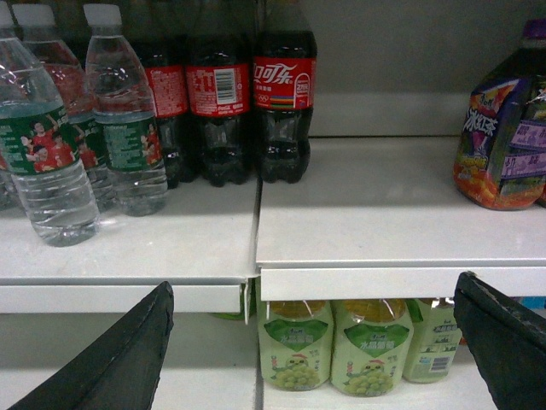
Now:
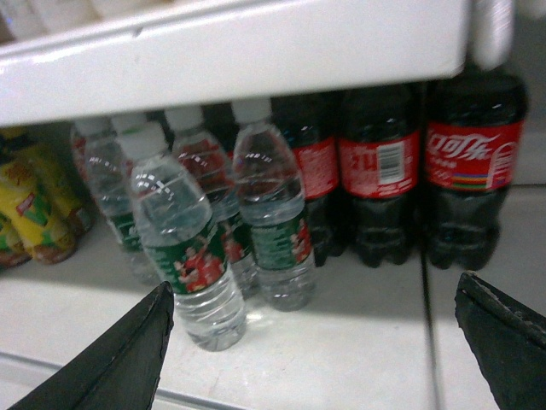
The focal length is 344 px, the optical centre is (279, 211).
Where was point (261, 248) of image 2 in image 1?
[113, 148]
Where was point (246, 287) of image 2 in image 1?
[101, 200]
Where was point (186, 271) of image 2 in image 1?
[34, 148]
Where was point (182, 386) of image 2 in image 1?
[28, 271]
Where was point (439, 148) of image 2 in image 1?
[260, 76]
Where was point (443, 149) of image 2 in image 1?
[262, 77]
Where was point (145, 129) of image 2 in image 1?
out of view
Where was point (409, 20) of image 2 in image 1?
out of view
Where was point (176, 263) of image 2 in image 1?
[23, 138]
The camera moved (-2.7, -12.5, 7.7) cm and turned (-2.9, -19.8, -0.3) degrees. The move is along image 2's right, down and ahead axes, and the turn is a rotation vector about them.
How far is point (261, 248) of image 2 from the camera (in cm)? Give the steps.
In image 1: (113, 148)
Lens distortion: small
Corrected for the turn = (113, 148) rotated by (2.9, 19.8, 0.3) degrees = (243, 136)
Shift in y = 136 - 248 = -112 px
Pixels from centre = 136 - 211 = -75 px
Depth = (focal length * move down - pixels from centre * move ahead) / shift = (344 * (-12.5) - (-75) * 7.7) / (-112) = (-4300 - (-577.5)) / (-112) = -3722.5 / (-112) = 33.2 cm
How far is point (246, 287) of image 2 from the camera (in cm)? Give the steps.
In image 1: (101, 200)
Lens distortion: small
Corrected for the turn = (101, 200) rotated by (2.9, 19.8, 0.3) degrees = (233, 184)
Shift in y = 184 - 287 = -103 px
Pixels from centre = 184 - 211 = -27 px
Depth = (focal length * move down - pixels from centre * move ahead) / shift = (344 * (-12.5) - (-27) * 7.7) / (-103) = (-4300 - (-207.9)) / (-103) = -4092.1 / (-103) = 39.7 cm
